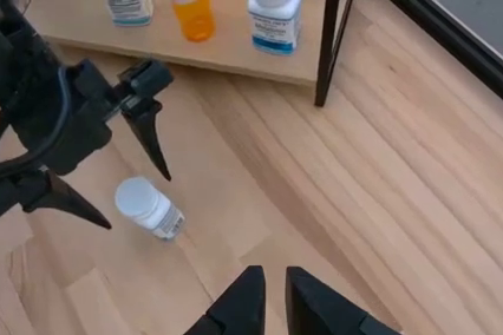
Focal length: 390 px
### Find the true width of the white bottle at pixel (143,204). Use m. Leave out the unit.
0.038

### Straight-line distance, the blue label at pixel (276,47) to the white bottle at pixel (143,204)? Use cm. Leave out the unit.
22.4

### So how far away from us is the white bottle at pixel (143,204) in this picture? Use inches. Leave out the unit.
14.0

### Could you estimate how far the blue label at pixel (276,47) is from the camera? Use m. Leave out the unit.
0.417

